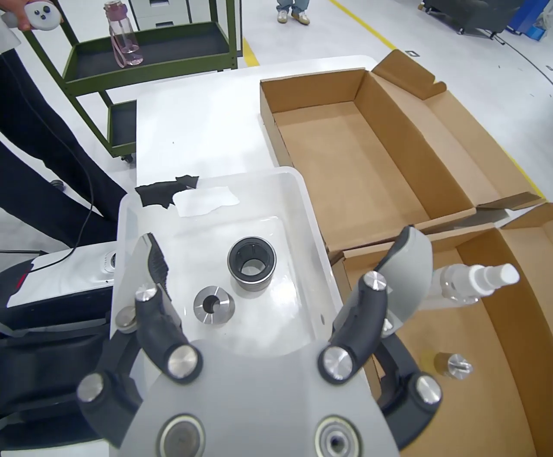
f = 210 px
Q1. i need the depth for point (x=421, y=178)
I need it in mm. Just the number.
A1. 311

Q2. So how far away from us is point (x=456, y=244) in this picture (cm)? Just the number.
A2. 27.3

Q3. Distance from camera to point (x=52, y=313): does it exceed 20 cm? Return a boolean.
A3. true

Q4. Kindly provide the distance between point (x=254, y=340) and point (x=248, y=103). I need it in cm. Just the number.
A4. 42.9

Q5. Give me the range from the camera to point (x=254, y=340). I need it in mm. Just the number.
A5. 244

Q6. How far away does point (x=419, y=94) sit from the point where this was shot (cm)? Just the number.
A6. 43.4

